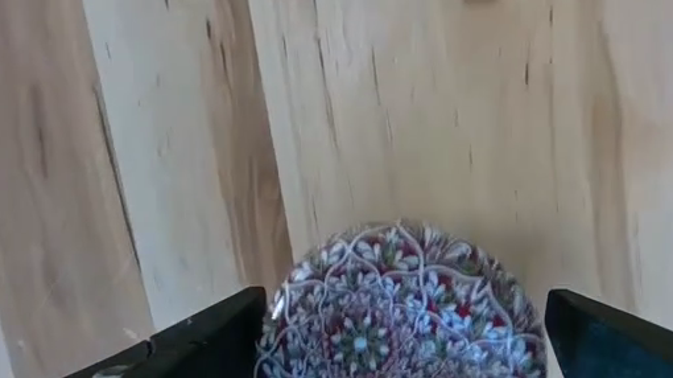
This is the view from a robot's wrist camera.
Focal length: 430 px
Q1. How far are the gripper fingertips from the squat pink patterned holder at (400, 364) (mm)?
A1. Approximately 26 mm.

